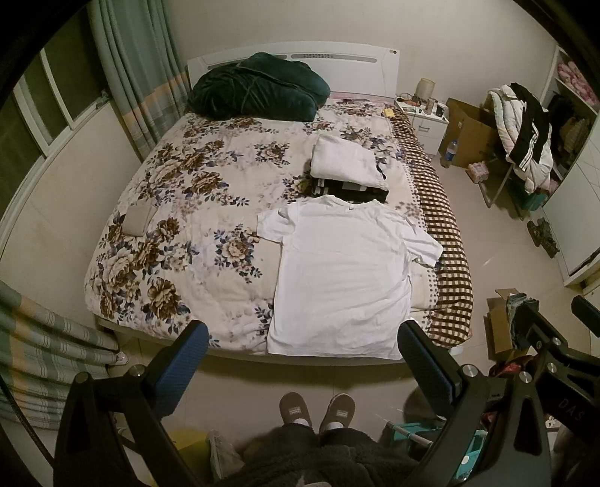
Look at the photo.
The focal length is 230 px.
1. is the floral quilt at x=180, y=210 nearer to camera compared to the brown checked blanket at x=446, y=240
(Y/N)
N
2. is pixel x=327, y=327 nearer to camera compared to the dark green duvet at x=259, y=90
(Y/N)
Y
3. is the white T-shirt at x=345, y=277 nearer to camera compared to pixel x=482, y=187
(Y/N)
Y
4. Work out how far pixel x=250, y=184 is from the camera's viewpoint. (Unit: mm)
898 millimeters
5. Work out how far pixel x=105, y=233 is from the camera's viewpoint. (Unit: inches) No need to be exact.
31 inches
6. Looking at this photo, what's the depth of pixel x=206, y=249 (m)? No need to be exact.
0.74 meters
